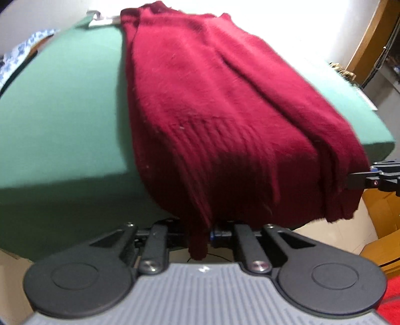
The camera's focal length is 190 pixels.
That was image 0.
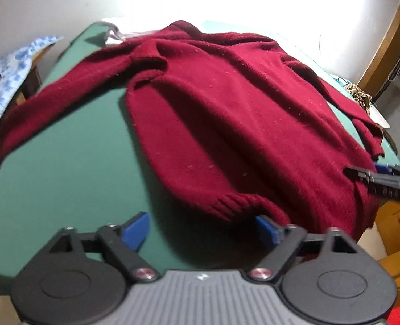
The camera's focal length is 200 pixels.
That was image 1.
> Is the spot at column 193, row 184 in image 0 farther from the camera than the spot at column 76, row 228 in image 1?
no
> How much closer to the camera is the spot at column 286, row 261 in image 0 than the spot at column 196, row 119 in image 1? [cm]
15.7
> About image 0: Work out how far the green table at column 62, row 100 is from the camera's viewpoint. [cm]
15.2
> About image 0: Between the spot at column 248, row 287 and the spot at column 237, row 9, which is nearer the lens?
spot at column 248, row 287
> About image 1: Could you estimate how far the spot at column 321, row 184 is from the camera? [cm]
18.9
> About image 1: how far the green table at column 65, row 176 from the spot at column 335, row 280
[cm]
21.9
